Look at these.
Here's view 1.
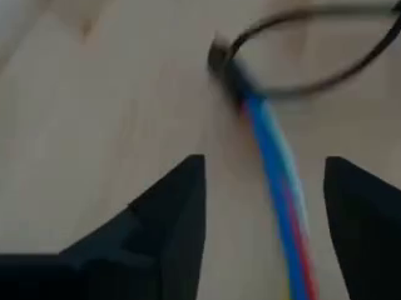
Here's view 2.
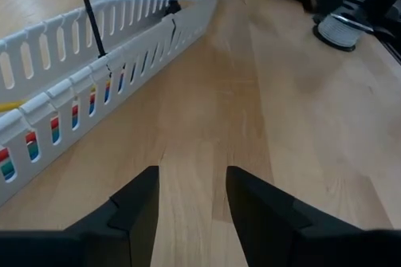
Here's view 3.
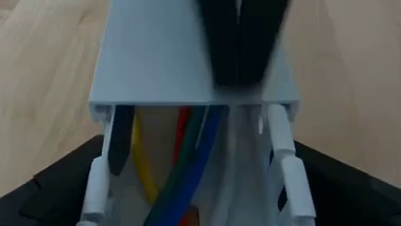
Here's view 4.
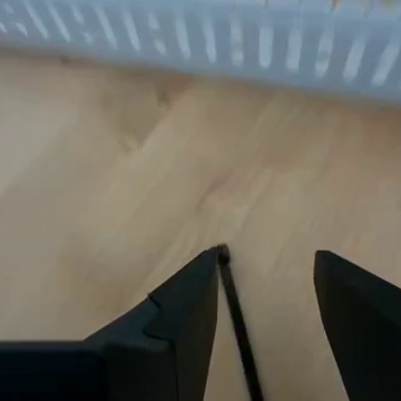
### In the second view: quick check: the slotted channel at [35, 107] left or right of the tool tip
left

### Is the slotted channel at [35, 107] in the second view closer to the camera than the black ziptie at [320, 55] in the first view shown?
yep

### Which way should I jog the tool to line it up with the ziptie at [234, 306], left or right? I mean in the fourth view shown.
left

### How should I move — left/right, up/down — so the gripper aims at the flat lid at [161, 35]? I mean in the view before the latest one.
1.1 cm to the left; 3.6 cm up

